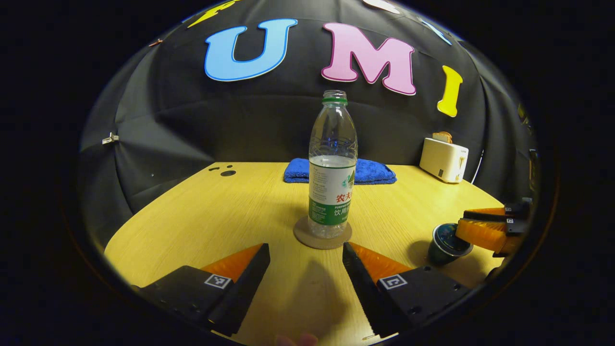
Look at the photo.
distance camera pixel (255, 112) 430 millimetres
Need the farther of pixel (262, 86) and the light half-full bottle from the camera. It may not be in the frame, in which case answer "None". pixel (262, 86)
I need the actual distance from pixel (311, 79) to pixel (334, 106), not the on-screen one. 320 millimetres
